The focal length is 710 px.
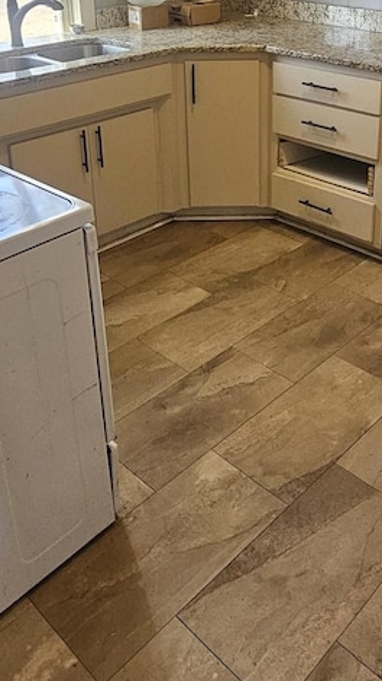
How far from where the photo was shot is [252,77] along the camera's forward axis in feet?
10.1

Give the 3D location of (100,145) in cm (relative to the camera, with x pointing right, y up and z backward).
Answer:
(-39, 83, -296)

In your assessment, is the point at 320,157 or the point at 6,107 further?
the point at 320,157

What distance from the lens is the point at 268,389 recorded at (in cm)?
244

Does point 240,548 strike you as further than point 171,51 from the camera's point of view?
No

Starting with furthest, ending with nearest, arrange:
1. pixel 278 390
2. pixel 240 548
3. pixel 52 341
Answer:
1. pixel 278 390
2. pixel 240 548
3. pixel 52 341

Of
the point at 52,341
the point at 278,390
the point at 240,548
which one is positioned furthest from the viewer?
the point at 278,390

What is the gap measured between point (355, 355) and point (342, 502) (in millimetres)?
653

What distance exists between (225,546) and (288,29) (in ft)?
8.06

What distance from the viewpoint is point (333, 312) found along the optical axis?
2.79 metres

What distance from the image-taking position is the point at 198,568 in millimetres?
1916

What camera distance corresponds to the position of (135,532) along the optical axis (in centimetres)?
201

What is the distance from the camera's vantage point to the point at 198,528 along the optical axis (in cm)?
201

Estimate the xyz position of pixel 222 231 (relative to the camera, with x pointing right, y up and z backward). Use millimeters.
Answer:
(152, 543, -3435)

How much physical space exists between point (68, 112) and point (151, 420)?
1.26m

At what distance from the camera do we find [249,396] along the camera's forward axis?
7.91ft

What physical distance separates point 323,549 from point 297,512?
13cm

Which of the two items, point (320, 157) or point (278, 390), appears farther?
point (320, 157)

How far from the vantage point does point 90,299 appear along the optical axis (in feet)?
5.44

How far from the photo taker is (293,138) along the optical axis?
3144 millimetres

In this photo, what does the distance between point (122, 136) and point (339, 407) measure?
1.51 metres

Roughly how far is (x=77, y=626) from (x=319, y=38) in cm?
252

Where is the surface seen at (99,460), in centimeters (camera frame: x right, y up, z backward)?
(-21, -26, -187)
